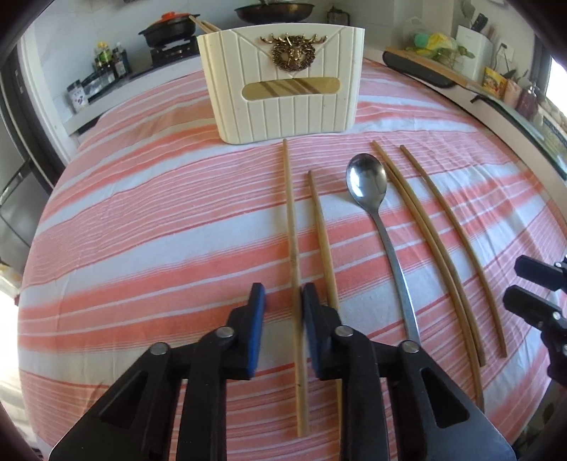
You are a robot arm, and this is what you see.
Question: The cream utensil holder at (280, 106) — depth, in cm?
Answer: Around 18.7 cm.

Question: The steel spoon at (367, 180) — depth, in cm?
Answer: Around 15.4 cm.

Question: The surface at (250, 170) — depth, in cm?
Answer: Around 18.7 cm.

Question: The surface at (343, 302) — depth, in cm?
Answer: Around 12.0 cm.

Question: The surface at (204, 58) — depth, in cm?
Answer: Around 14.0 cm.

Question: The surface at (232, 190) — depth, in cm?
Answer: Around 17.4 cm.

